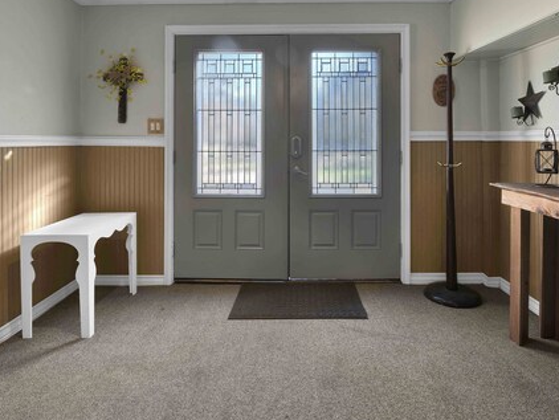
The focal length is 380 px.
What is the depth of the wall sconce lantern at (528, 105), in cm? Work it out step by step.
Endpoints: (541, 90), (520, 124)
Physical size: about 28.8 cm
Size in pixels = sqrt((541 - 520)^2 + (124 - 90)^2) = 40 px
Depth = focal length * physical size / size in pixels = 380 * 28.8 / 40 = 273.6 cm
